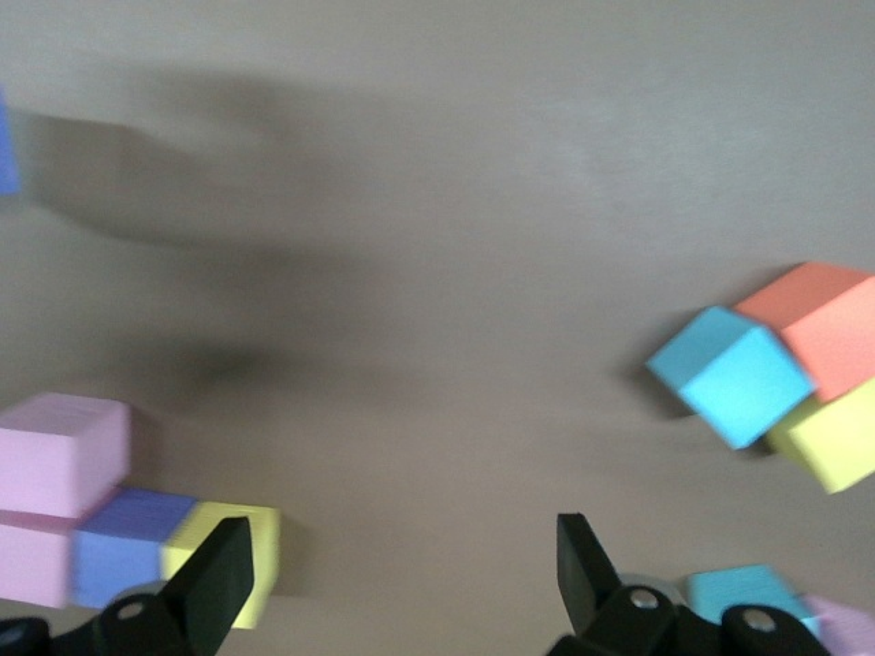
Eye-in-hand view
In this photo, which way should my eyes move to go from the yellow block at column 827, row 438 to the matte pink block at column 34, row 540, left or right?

Left

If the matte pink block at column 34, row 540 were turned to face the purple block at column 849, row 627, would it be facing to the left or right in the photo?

Right

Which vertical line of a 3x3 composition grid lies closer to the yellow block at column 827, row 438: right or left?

Right

